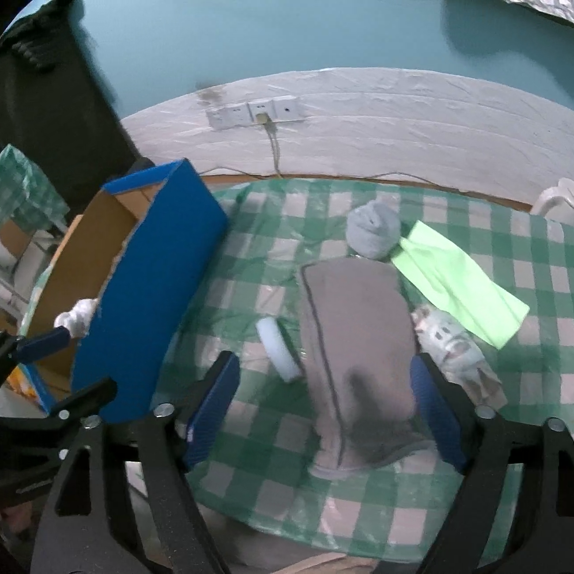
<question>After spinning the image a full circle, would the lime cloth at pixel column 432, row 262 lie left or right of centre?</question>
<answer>right</answer>
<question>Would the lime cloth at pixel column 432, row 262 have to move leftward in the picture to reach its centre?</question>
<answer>yes</answer>
